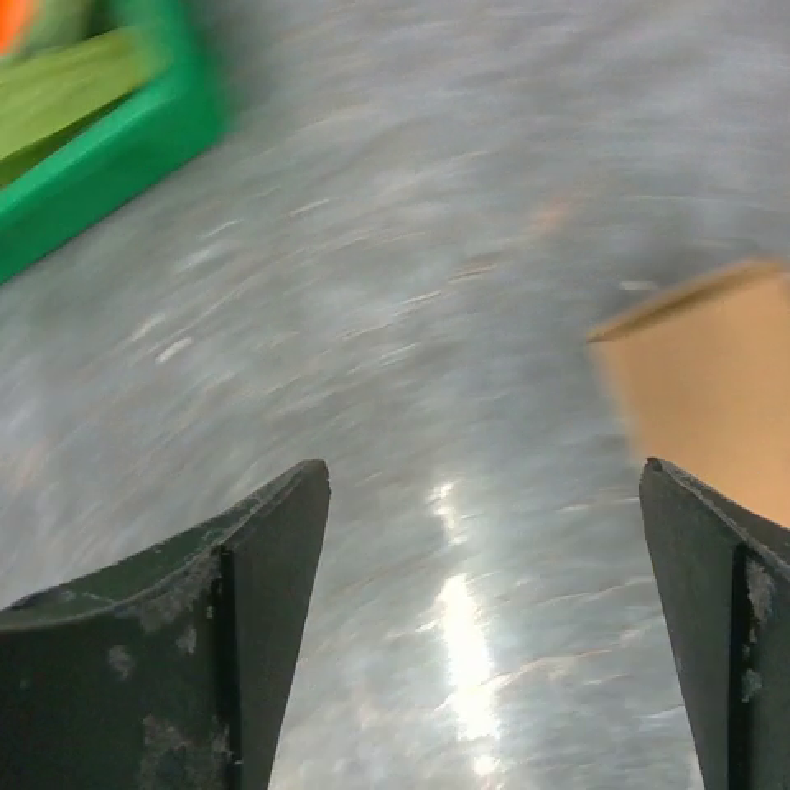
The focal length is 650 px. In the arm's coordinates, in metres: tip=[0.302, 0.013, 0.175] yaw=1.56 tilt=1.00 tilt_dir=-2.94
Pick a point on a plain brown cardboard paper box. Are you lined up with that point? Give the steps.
Plain brown cardboard paper box: at (721, 377)
Where the gripper would land if lowered vertically: (589, 460)
Offset right in the image ≈ 0.060 m
Offset up in the image ≈ 0.034 m
Image right, in the arm's axes = (cos(yaw), sin(yaw)) = (cos(1.56), sin(1.56)) = (0.011, 1.000)
Image up, in the arm's axes = (-sin(yaw), cos(yaw)) = (-1.000, 0.011)
Move = offset right × image right + offset up × image up = 0.060 × (0.011, 1.000) + 0.034 × (-1.000, 0.011) = (-0.033, 0.060) m
Target = tip + move = (0.302, 0.013) + (-0.033, 0.060) = (0.269, 0.073) m
Distance to move = √((-0.033)² + 0.060²) = 0.068 m
Lined up (within 0.02 m)? 0.068 ≥ 0.02, so no
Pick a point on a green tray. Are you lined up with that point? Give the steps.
Green tray: at (173, 116)
Where the gripper would land if lowered vertically: (589, 460)
Offset right in the image ≈ -0.202 m
Offset up in the image ≈ 0.178 m
Image right, in the arm's axes = (cos(yaw), sin(yaw)) = (cos(1.56), sin(1.56)) = (0.011, 1.000)
Image up, in the arm's axes = (-sin(yaw), cos(yaw)) = (-1.000, 0.011)
Move = offset right × image right + offset up × image up = -0.202 × (0.011, 1.000) + 0.178 × (-1.000, 0.011) = (-0.180, -0.200) m
Target = tip + move = (0.302, 0.013) + (-0.180, -0.200) = (0.122, -0.187) m
Distance to move = √((-0.180)² + (-0.200)²) = 0.269 m
Lined up (within 0.02 m)? 0.269 ≥ 0.02, so no
